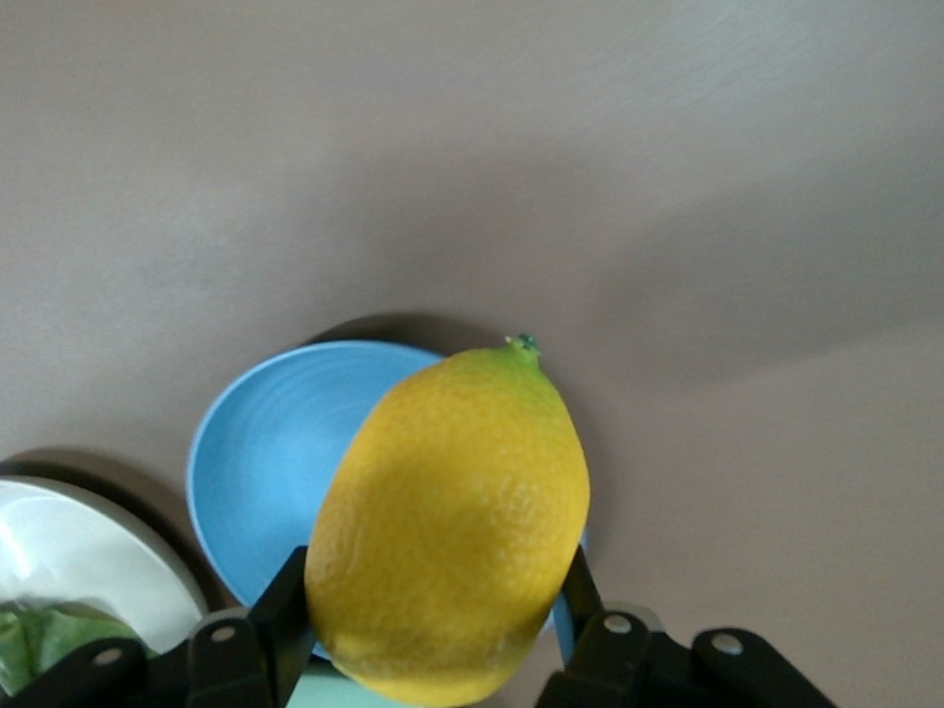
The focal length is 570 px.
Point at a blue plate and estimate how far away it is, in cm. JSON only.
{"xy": [273, 438], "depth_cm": 29.8}
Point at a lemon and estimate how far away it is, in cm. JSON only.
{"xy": [450, 522], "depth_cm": 11.7}
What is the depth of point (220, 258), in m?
0.275
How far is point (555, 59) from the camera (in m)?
0.223
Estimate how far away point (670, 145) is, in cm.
22.8
